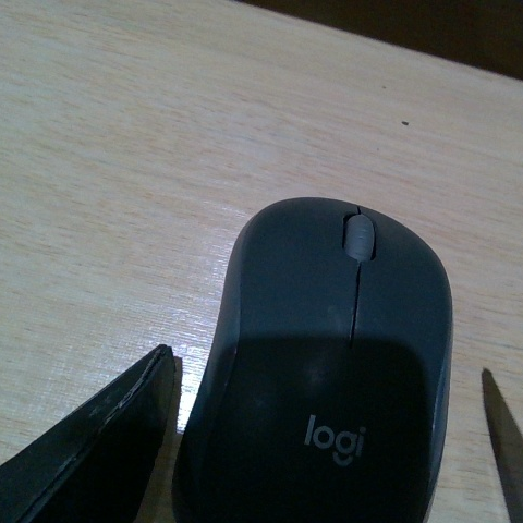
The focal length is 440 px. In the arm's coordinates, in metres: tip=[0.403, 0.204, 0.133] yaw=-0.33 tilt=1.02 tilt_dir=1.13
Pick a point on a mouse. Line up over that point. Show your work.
Mouse: pixel (333, 349)
Where the gripper would land: (345, 363)
Offset right in the picture ≈ -0.005 m
Offset up in the picture ≈ 0.000 m
Picture right, in the arm's axes = (cos(yaw), sin(yaw)) = (cos(-0.33), sin(-0.33)) = (0.946, -0.324)
Picture up, in the arm's axes = (-sin(yaw), cos(yaw)) = (0.324, 0.946)
Move = offset right × picture right + offset up × picture up = -0.005 × (0.946, -0.324) + 0.000 × (0.324, 0.946) = (-0.005, 0.002) m
Target = tip + move = (0.403, 0.204) + (-0.005, 0.002) = (0.398, 0.206) m
Length of the move = √((-0.005)² + 0.002²) = 0.005 m
Lined up already (within 0.02 m)? 0.005 < 0.02, so yes
